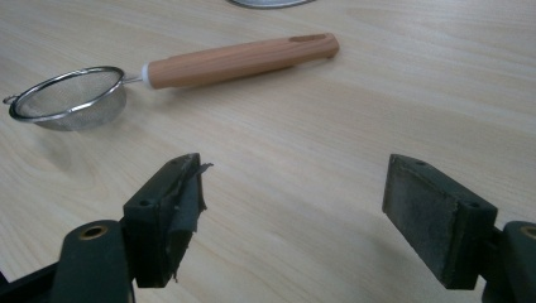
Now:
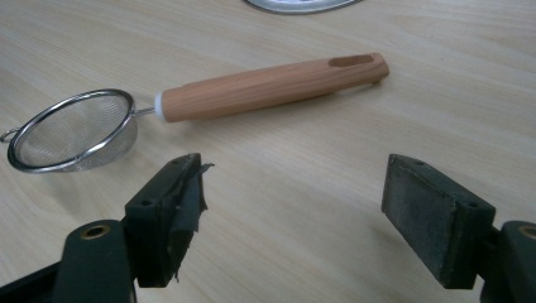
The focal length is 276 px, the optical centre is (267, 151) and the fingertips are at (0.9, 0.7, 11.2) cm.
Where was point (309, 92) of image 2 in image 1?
[273, 63]
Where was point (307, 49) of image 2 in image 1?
[276, 35]
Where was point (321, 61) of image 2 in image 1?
[284, 38]
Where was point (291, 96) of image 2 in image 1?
[258, 67]
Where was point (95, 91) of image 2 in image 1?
[92, 68]
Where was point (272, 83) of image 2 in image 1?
[242, 55]
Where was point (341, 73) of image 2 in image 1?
[300, 47]
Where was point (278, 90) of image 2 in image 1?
[247, 61]
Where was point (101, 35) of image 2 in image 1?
[98, 28]
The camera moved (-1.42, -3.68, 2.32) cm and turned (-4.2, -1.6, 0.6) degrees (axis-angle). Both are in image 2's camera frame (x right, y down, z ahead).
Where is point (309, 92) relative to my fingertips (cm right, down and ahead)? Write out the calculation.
Match in image 1: (273, 63)
Lens distortion: small
Without the rotation = (273, 63) rotated by (4.2, 1.6, -0.6) degrees = (280, 40)
Disparity in y = 40 − 92 = -52 px
Pixels from centre = 40 − 151 = -111 px
Depth = (focal length × move down − pixels from centre × move ahead) ÷ disparity = (276 × (-3.68) − (-111) × 2.32) ÷ (-52) = (-1015.68 − (-257.52)) ÷ (-52) = -758.16 ÷ (-52) = 14.6 cm
Right of the camera = (x − centre x) × depth ÷ focal length = (309 − 267) × 14.6 ÷ 276 = 2.2 cm
Down from the camera = (y − centre y) × depth ÷ focal length = (92 − 151) × 14.6 ÷ 276 = -3.1 cm
From the fingertips = (right, down, depth) − fingertips = (2.2, -3.1, 14.6) − (0.9, 0.7, 11.2) = (1.3, -3.8, 3.4) cm
Is that point where the fingertips would close? no
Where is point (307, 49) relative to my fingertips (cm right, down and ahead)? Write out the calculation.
Match in image 1: (276, 35)
Lens distortion: small
Without the rotation = (276, 35) rotated by (4.2, 1.6, -0.6) degrees = (283, 10)
Disparity in y = 10 − 49 = -39 px
Pixels from centre = 10 − 151 = -141 px
Depth = (focal length × move down − pixels from centre × move ahead) ÷ disparity = (276 × (-3.68) − (-141) × 2.32) ÷ (-39) = (-1015.68 − (-327.12)) ÷ (-39) = -688.56 ÷ (-39) = 17.7 cm
Right of the camera = (x − centre x) × depth ÷ focal length = (307 − 267) × 17.7 ÷ 276 = 2.6 cm
Down from the camera = (y − centre y) × depth ÷ focal length = (49 − 151) × 17.7 ÷ 276 = -6.5 cm
From the fingertips = (right, down, depth) − fingertips = (2.6, -6.5, 17.7) − (0.9, 0.7, 11.2) = (1.7, -7.2, 6.5) cm
Is that point where the fingertips would close? no
